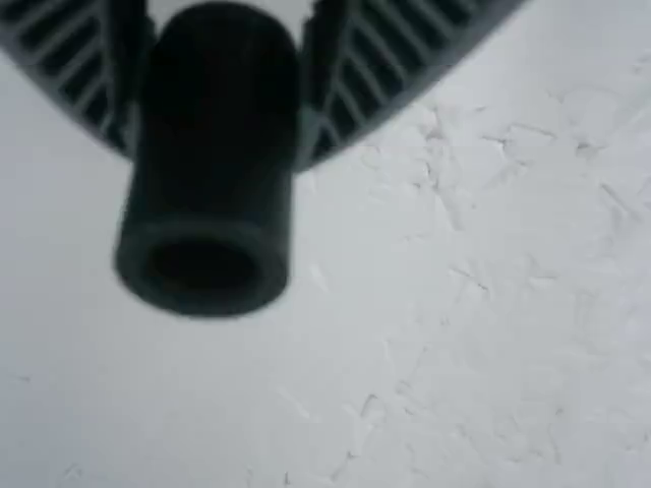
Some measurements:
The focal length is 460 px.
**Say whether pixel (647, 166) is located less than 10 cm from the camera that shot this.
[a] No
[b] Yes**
[a]

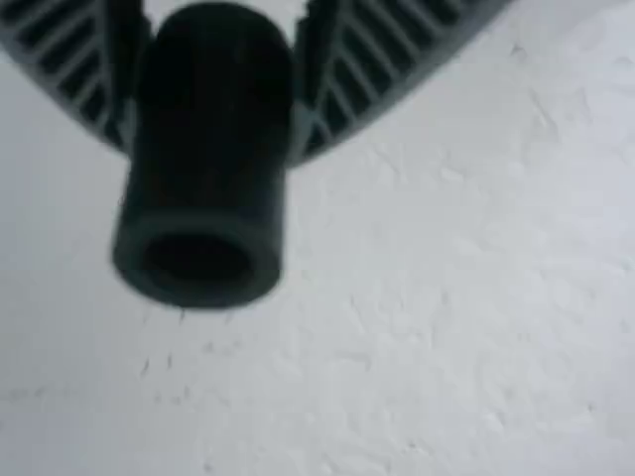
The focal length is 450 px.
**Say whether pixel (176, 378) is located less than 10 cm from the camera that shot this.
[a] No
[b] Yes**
[a]

